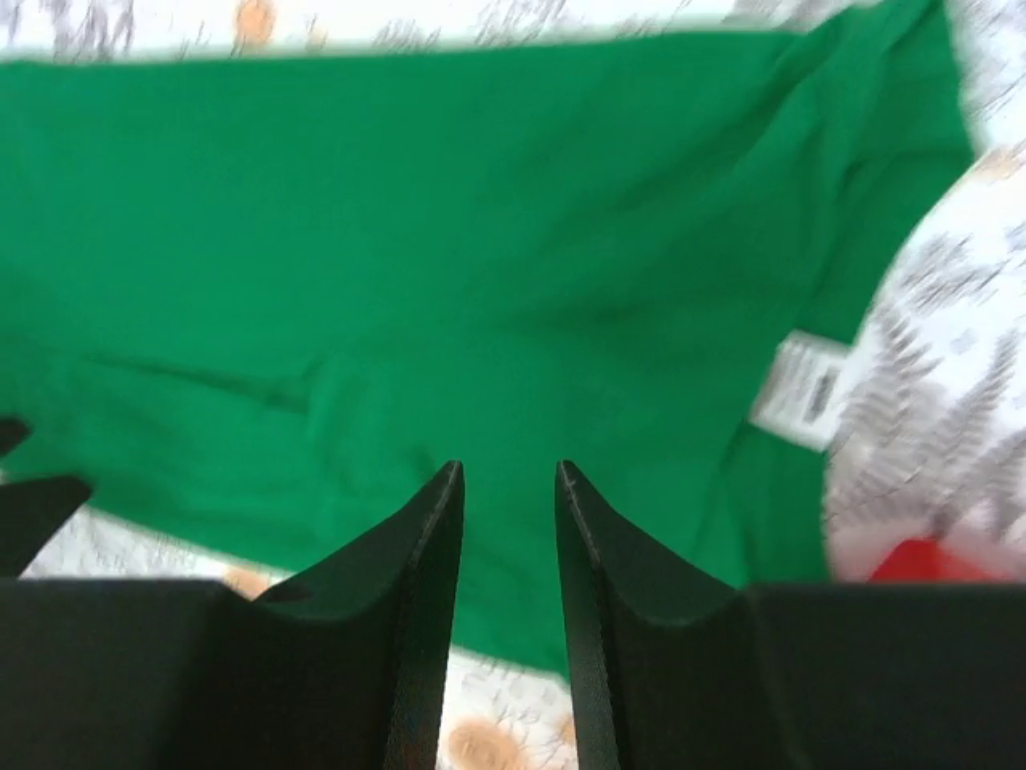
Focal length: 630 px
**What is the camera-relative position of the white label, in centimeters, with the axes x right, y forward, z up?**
(10.1, 22.1, -0.3)

